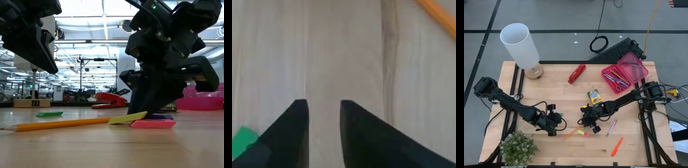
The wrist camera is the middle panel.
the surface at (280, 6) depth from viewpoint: 20.3 cm.
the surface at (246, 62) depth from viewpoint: 19.5 cm.
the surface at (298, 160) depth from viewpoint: 6.9 cm.
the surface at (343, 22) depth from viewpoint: 19.8 cm.
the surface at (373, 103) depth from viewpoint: 18.6 cm.
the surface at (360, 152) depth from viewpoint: 8.4 cm.
